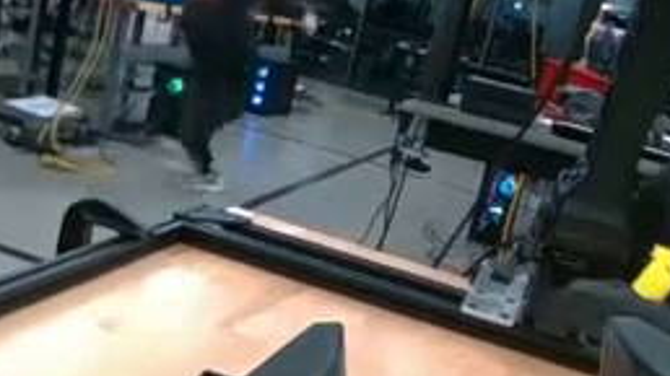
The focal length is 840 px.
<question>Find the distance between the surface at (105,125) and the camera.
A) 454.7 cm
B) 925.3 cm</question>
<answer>A)</answer>
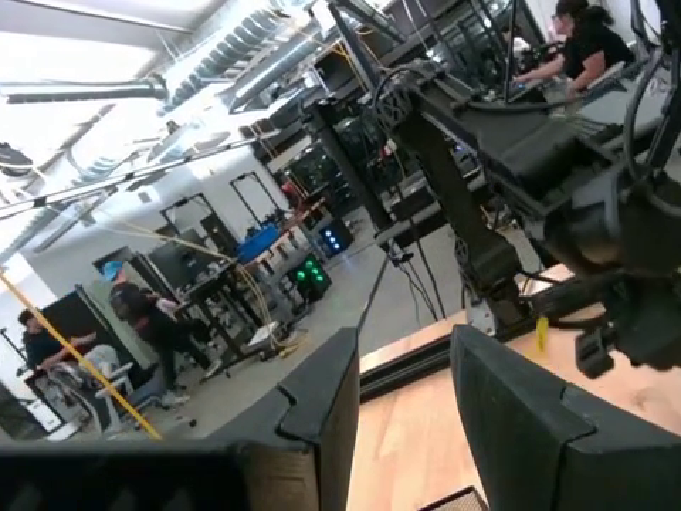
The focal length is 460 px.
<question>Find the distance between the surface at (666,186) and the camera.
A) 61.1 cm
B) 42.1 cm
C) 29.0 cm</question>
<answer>C)</answer>
